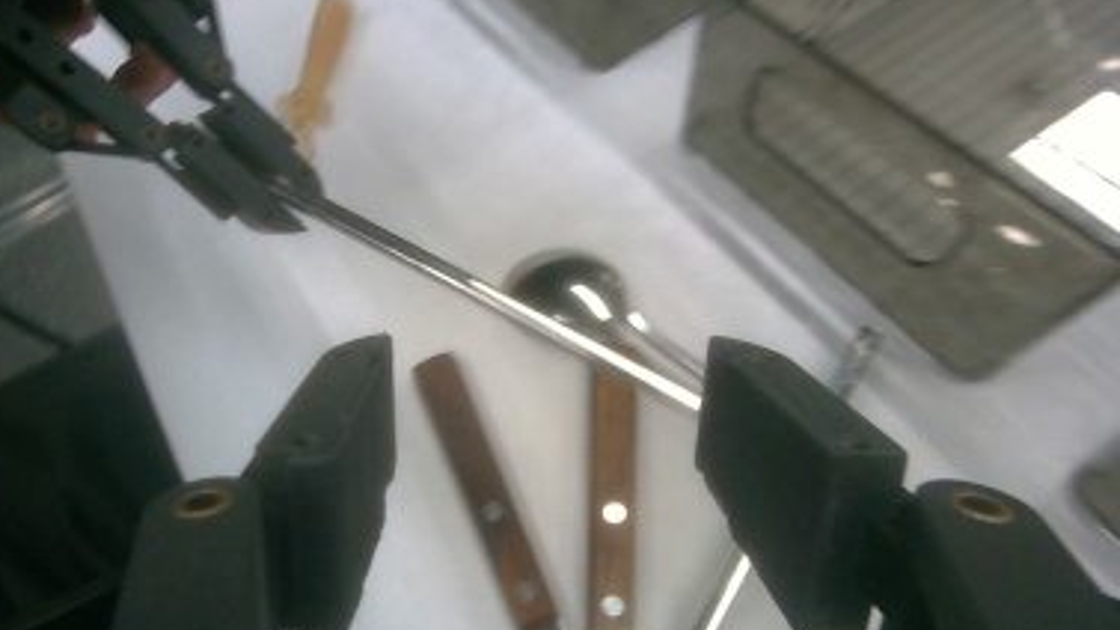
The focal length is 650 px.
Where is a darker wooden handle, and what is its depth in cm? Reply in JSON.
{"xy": [441, 378], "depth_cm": 23.1}
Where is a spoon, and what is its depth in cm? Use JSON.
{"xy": [562, 283], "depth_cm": 24.5}
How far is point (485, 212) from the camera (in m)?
0.28
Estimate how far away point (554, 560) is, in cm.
20.9
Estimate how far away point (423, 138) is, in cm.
30.0
